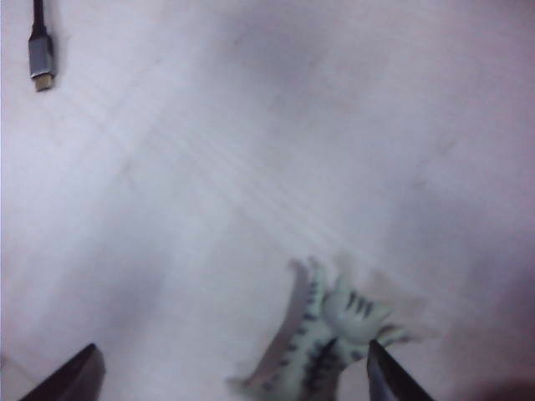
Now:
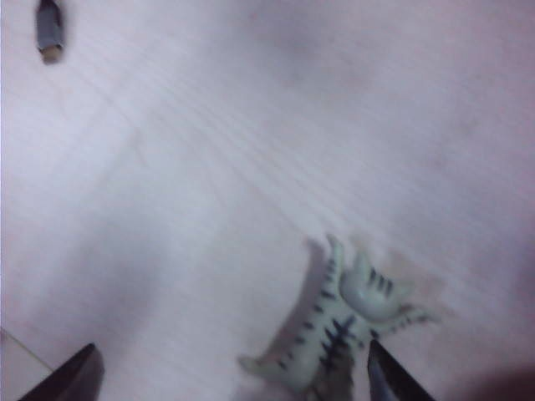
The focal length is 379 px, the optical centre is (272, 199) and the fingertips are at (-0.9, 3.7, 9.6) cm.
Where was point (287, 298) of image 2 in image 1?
[273, 319]
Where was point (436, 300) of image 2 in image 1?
[417, 320]
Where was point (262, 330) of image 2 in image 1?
[249, 352]
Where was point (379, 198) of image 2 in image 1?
[360, 219]
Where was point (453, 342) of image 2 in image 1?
[435, 362]
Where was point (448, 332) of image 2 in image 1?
[430, 352]
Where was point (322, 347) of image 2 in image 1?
[305, 369]
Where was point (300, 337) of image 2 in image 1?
[285, 358]
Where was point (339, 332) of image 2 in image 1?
[322, 354]
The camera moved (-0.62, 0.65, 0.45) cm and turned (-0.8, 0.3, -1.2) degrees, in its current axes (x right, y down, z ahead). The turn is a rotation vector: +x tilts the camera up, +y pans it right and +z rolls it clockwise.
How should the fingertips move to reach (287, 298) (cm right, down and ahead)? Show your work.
In image 1: (273, 319)
Lens distortion: small
Without the rotation = (273, 319) rotated by (0.8, -0.3, 1.2) degrees = (269, 313)
Shift in x = 269 − 287 = -18 px
Pixels from centre = 269 − 272 = -3 px
Depth = (focal length × move right − pixels from centre × move ahead) ÷ shift = (379 × (-0.62) − (-3) × 0.45) ÷ (-18) = (-234.98 − (-1.35)) ÷ (-18) = -233.63 ÷ (-18) = 13.0 cm
Right of the camera = (x − centre x) × depth ÷ focal length = (287 − 272) × 13.0 ÷ 379 = 0.5 cm
Down from the camera = (y − centre y) × depth ÷ focal length = (298 − 199) × 13.0 ÷ 379 = 3.4 cm
Offset = (right, down, depth) − fingertips = (0.5, 3.4, 13.0) − (-0.9, 3.7, 9.6) = (1.4, -0.3, 3.4) cm
Would the fingertips close on that exact spot? no
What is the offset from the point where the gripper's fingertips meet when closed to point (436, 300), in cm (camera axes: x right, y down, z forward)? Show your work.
In image 1: (417, 320)
Lens distortion: small
Without the rotation = (417, 320) rotated by (0.8, -0.3, 1.2) degrees = (412, 317)
Shift in x = 412 − 436 = -24 px
Pixels from centre = 412 − 272 = 140 px
Depth = (focal length × move right − pixels from centre × move ahead) ÷ shift = (379 × (-0.62) − 140 × 0.45) ÷ (-24) = (-234.98 − 63) ÷ (-24) = -297.98 ÷ (-24) = 12.4 cm
Right of the camera = (x − centre x) × depth ÷ focal length = (436 − 272) × 12.4 ÷ 379 = 5.4 cm
Down from the camera = (y − centre y) × depth ÷ focal length = (300 − 199) × 12.4 ÷ 379 = 3.3 cm
Offset = (right, down, depth) − fingertips = (5.4, 3.3, 12.4) − (-0.9, 3.7, 9.6) = (6.3, -0.4, 2.8) cm
Would the fingertips close on that exact spot? no
